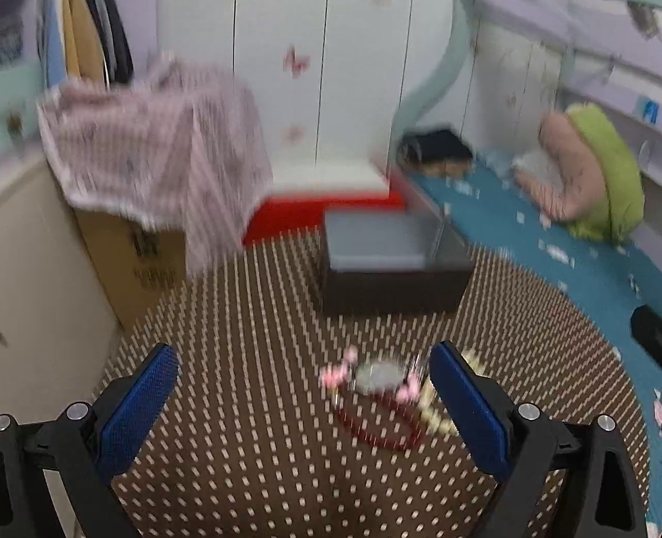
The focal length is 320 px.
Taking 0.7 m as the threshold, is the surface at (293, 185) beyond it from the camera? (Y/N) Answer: Y
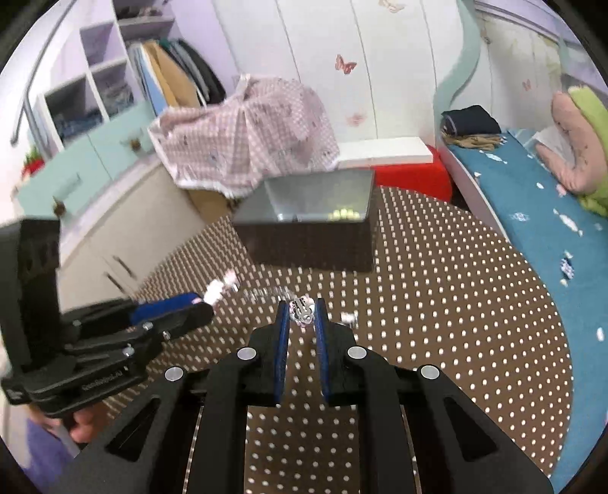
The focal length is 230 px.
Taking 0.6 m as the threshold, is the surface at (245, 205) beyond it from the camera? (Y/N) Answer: N
